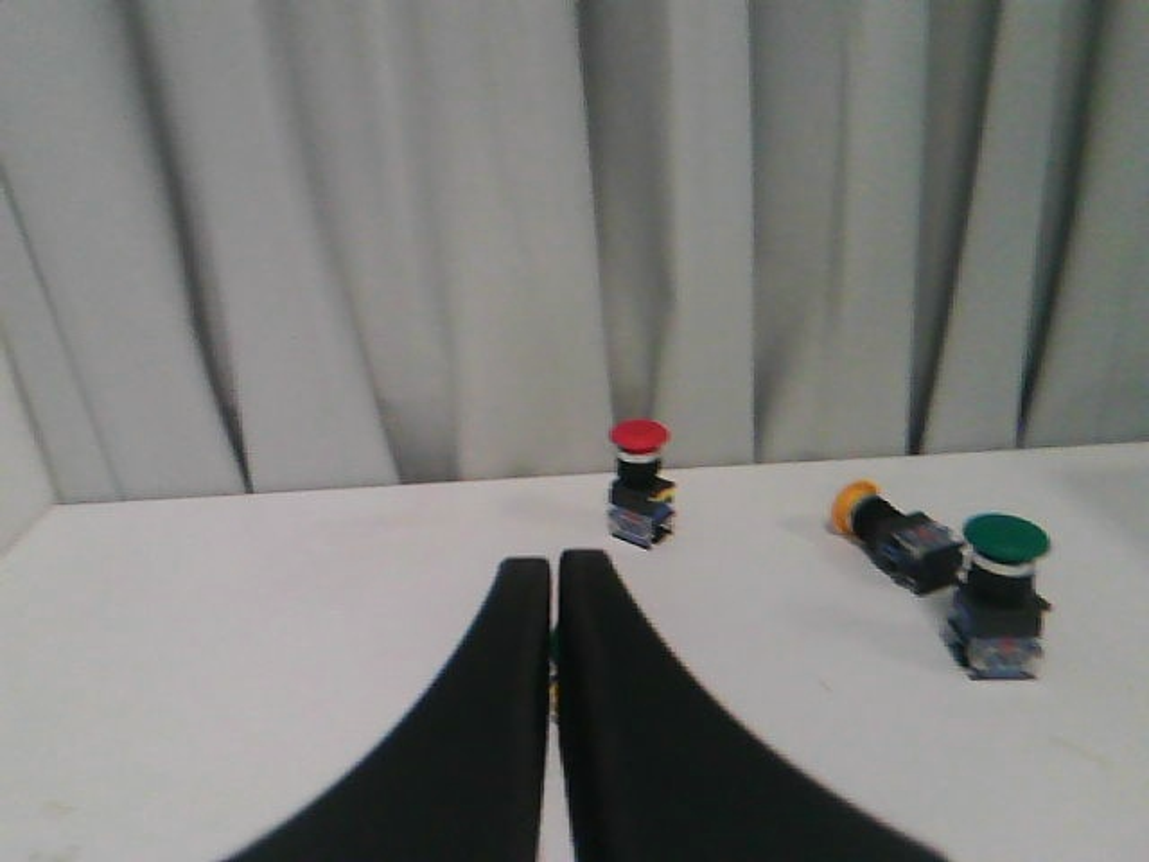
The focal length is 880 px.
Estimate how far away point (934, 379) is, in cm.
66.8
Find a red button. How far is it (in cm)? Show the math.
Position in the image: (636, 435)
Edges: (611, 436), (668, 436)
Span in the image = 668 − 611 = 57 px
Actual span ≈ 3.6 cm
Depth = focal length × actual span ÷ span in the image = 880 × 3.6 ÷ 57 = 55.6 cm
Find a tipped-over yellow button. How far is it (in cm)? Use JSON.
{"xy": [855, 492], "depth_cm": 56.2}
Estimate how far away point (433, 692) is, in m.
0.082
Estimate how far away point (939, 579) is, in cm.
51.1
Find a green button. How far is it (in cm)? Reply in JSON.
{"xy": [1011, 539], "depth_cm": 42.0}
